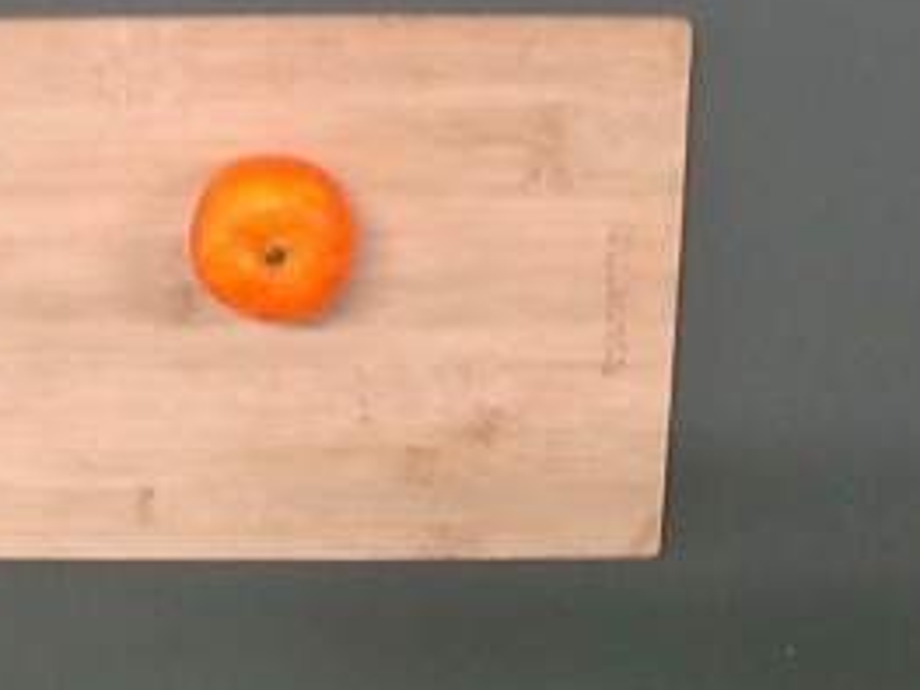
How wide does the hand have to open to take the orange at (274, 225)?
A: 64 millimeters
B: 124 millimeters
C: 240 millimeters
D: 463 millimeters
A
